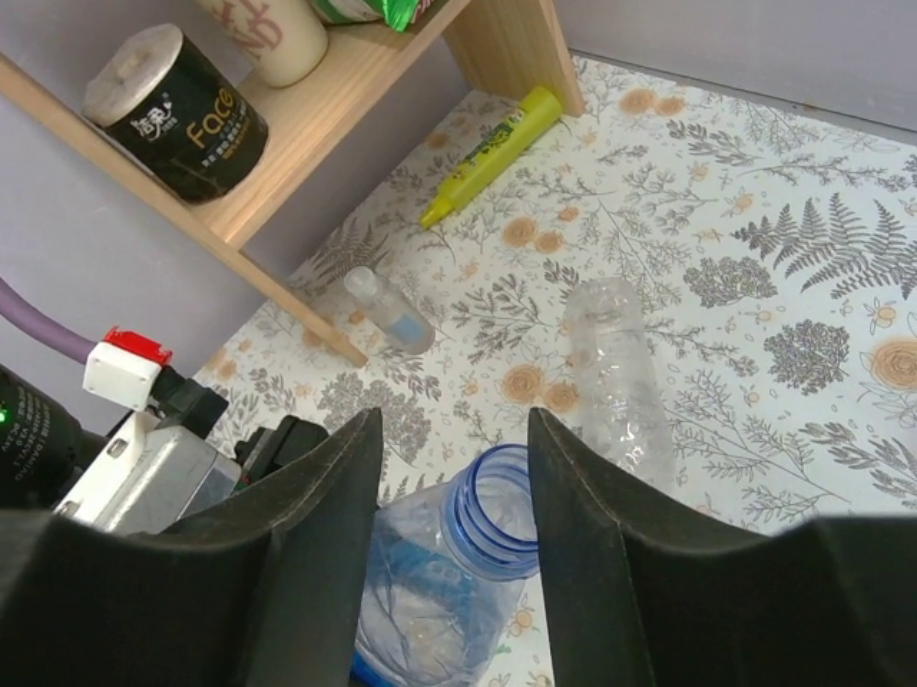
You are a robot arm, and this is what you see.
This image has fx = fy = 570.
Q: Please tell me the depth of the whitish cap at column 148, row 53 as seen from the camera. Measure in m. Round it. Leave out the unit.
A: 0.42
Q: What's the distance from my viewpoint to the bottle at column 387, row 307 (m)? Round it. Leave out the unit.
A: 0.53
Q: Confirm or deny: the bottle at column 387, row 307 is wider than 0.02 m.
A: yes
